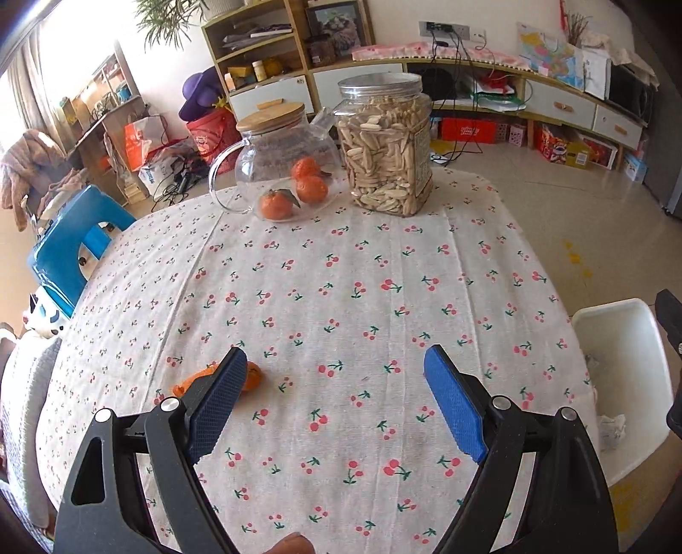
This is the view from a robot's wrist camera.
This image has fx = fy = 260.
Question: Which is closer to where the photo was taken from, point (149, 422) or the cherry-print tablecloth at (341, 277)?
Answer: Pretty sure it's point (149, 422).

Question: Would you say point (137, 211) is behind point (218, 102), depth-wise, from the camera's view? Return a boolean.
Answer: True

Question: Which one is more in the foreground, point (241, 424) or point (333, 88)?
Answer: That would be point (241, 424).

Question: How far is point (416, 231) from me, looking through this camera?
Answer: Point (416, 231) sits about 0.27 meters away.

